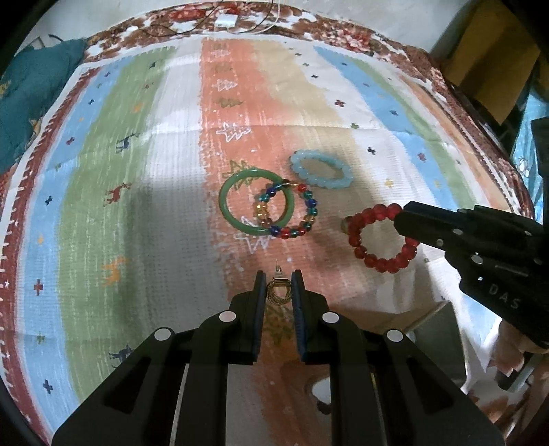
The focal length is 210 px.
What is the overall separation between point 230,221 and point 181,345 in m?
0.135

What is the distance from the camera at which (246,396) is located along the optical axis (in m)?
0.127

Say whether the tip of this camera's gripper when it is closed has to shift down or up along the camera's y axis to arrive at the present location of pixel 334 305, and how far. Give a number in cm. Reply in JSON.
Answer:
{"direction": "down", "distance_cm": 3.6}

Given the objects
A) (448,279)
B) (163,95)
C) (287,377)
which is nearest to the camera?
(287,377)

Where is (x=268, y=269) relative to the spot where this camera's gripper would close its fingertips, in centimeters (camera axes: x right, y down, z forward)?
(-0.8, 0.2, 4.7)

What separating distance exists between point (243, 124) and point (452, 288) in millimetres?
355

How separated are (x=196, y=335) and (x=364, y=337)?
2.50 inches

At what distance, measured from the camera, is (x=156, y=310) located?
0.141 metres

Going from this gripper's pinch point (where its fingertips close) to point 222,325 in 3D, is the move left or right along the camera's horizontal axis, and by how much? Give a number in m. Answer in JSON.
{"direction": "left", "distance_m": 0.021}

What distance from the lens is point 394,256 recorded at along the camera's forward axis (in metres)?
0.210

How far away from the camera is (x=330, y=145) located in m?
0.261

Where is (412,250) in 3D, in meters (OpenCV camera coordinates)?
(0.094, 0.017, 0.125)

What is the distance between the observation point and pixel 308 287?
0.587 ft

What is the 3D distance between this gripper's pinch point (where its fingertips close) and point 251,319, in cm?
5.3

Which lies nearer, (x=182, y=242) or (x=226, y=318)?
(x=226, y=318)

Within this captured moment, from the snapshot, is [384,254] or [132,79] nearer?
[384,254]

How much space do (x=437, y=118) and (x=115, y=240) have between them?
2.650ft

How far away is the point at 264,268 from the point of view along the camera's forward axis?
178 mm

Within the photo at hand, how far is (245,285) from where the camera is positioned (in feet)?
0.552

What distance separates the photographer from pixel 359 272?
195 mm

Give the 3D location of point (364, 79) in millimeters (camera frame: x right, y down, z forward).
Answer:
(219, -377, 408)

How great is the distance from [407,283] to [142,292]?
0.868 ft

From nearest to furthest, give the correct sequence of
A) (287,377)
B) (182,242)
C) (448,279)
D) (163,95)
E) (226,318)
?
(226,318), (287,377), (182,242), (448,279), (163,95)

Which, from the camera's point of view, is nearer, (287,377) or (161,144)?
(287,377)

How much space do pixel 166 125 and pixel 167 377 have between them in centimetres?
27.3

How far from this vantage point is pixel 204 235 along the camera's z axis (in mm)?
178

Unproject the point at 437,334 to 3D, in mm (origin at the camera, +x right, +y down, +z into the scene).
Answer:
(144, 98, 132)
